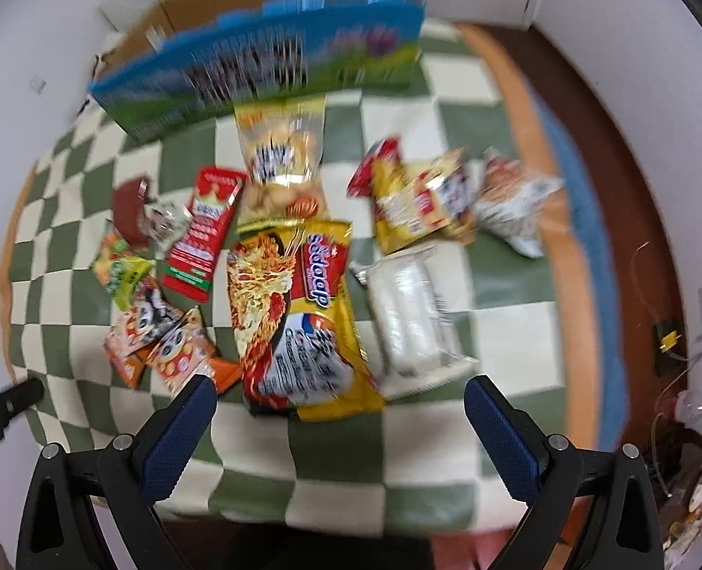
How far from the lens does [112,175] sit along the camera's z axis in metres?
0.294

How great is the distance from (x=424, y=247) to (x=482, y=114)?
17.1 cm

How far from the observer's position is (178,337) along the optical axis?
260 mm

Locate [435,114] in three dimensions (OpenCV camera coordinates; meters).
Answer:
(0.090, -0.179, 0.270)

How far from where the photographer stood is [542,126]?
27.6cm

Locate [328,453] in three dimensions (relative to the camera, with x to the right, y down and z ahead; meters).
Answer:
(-0.019, 0.152, 0.241)

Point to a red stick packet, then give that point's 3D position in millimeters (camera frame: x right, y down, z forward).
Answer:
(203, 239), at (-148, -47, 274)

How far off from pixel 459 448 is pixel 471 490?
51 millimetres

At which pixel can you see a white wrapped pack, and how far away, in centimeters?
(410, 312), 25.0 centimeters

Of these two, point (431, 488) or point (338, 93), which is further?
point (338, 93)

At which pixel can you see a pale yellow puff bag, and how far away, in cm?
[281, 166], 27.4 cm

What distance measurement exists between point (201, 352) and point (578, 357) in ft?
1.210

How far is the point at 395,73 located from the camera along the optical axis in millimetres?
272

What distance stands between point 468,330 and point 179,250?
296 millimetres

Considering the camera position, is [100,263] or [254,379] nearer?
[254,379]

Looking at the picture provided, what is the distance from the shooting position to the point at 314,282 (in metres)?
0.253

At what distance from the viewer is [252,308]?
10.01 inches

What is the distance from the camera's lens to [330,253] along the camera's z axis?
0.848 feet

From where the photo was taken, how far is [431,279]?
25.8 centimetres
